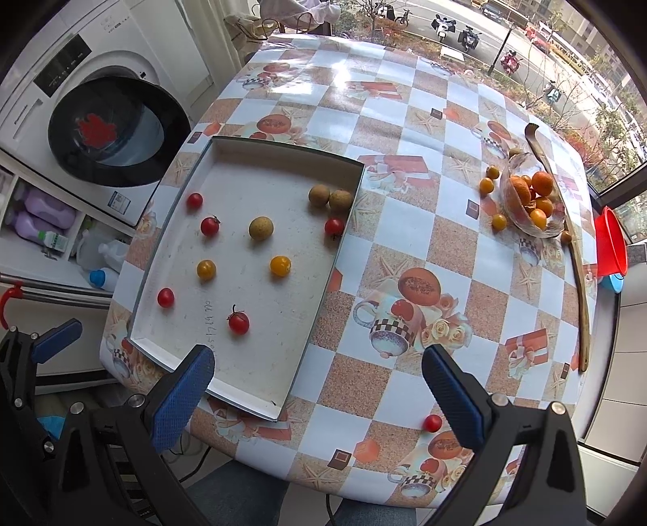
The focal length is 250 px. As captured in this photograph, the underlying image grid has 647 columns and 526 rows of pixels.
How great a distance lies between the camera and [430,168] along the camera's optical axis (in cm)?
28.8

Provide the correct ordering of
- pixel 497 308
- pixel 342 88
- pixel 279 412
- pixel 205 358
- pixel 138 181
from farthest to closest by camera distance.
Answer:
pixel 138 181 → pixel 342 88 → pixel 497 308 → pixel 279 412 → pixel 205 358

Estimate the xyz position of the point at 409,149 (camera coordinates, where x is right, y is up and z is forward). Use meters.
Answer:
(0.127, 0.175, 0.295)

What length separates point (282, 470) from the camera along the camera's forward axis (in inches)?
8.91

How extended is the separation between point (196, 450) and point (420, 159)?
117.1cm

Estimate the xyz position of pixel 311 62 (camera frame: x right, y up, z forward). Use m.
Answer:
(-0.011, 0.407, 0.342)

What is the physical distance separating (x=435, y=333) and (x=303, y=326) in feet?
0.49

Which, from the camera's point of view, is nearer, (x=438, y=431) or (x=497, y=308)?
(x=438, y=431)

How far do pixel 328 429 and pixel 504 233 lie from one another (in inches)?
13.23

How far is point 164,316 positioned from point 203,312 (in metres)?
0.06

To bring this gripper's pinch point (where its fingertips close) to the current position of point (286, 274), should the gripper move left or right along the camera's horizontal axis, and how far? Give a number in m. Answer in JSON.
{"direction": "left", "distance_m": 0.034}

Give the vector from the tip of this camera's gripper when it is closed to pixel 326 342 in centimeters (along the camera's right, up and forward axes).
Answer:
(0.9, -3.4, 13.0)

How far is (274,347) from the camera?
0.26m

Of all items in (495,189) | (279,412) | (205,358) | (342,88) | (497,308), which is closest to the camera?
(205,358)

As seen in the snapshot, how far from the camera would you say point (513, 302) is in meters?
0.25

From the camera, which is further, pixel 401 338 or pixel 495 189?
pixel 495 189

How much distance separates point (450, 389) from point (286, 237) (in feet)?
0.77

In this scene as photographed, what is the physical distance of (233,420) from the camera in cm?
24.1

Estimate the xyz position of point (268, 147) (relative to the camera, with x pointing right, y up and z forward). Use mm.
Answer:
(-61, 161, 279)

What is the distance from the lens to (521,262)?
0.849 ft

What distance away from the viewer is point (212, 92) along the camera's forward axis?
1040mm

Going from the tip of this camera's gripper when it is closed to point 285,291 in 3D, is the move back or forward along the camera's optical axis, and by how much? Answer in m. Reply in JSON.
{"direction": "forward", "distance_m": 0.137}

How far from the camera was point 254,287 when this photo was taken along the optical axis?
26.9 cm

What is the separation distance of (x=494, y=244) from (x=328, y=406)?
0.947ft

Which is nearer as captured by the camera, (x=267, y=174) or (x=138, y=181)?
(x=267, y=174)

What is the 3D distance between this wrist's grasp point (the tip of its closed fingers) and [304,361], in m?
0.14

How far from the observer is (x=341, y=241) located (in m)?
0.25
